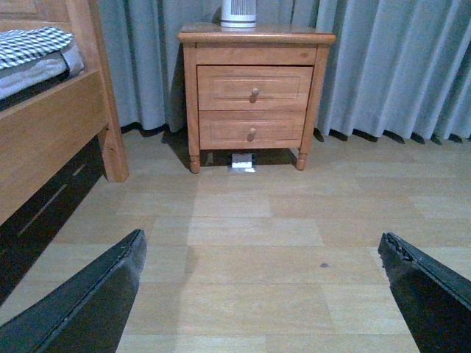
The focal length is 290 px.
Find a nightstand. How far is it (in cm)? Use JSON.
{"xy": [254, 79], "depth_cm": 94.8}
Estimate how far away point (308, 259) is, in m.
0.783
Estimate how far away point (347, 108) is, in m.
1.299
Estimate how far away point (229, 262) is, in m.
0.770
